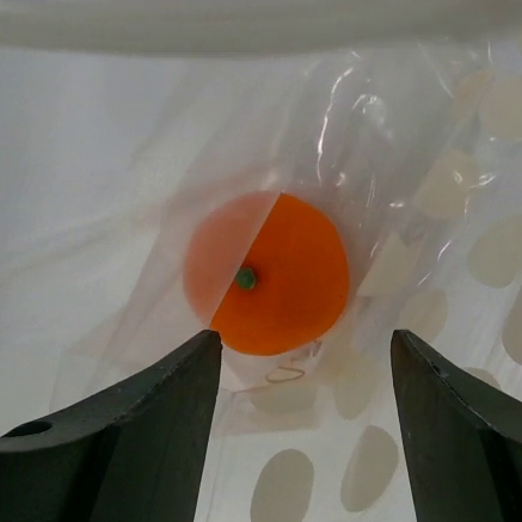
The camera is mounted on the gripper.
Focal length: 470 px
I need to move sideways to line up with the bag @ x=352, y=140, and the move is 0.9 inches to the right.
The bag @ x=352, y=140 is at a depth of 9.1 inches.
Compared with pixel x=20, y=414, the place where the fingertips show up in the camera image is higher.
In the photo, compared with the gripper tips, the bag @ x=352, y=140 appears higher.
